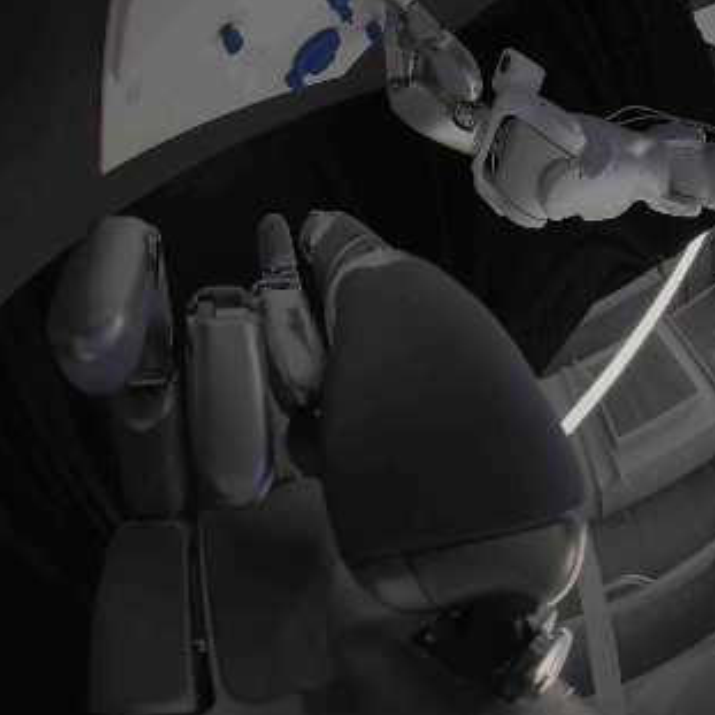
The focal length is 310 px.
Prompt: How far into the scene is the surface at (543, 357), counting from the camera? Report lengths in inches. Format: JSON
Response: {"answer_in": 48.7}

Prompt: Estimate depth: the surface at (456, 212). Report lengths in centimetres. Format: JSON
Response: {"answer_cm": 91.1}

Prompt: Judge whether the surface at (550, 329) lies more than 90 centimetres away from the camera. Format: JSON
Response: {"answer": true}

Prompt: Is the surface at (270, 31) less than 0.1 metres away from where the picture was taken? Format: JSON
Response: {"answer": false}

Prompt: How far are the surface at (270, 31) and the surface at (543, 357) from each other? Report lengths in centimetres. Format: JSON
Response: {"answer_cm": 139.7}

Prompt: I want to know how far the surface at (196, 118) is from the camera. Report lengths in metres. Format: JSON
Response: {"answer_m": 0.242}

